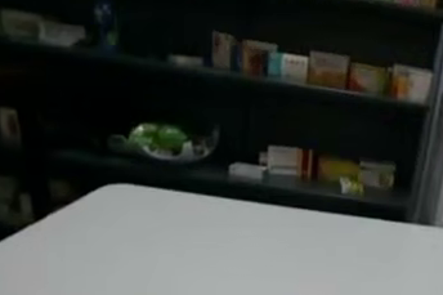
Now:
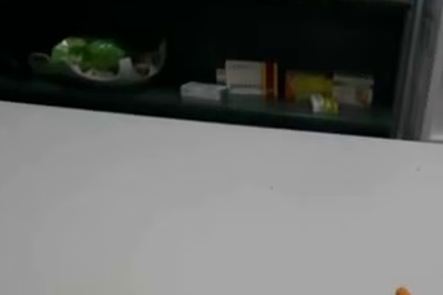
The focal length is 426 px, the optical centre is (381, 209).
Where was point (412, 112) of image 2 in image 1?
[428, 197]
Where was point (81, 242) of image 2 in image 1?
[221, 282]
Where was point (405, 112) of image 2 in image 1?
[421, 196]
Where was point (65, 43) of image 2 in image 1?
[140, 128]
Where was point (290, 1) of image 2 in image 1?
[327, 100]
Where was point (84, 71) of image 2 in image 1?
[152, 150]
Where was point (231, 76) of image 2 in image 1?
[272, 159]
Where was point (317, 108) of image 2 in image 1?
[345, 189]
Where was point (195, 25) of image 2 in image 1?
[245, 116]
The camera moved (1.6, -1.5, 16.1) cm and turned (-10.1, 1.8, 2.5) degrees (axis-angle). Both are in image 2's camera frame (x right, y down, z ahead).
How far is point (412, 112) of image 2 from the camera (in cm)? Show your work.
Same point in image 1: (428, 197)
Lens distortion: small
Without the rotation = (428, 197) rotated by (10.1, -1.8, -2.5) degrees = (413, 119)
Parallax in y = 119 - 112 = 7 px, too small to triangulate
Depth by eye ≈ 146.3 cm
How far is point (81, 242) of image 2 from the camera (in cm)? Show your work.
Same point in image 1: (221, 282)
Lens distortion: small
Without the rotation = (221, 282) rotated by (10.1, -1.8, -2.5) degrees = (210, 214)
Parallax in x = 210 - 81 = 129 px
Pixels from centre = 210 - 381 = -171 px
Depth = (focal length × move right - pixels from centre × move ahead) / parallax = (426 × 1.6 - (-171) × 16.1) / 129 = (681.6 - (-2753.1)) / 129 = 3434.7 / 129 = 26.6 cm
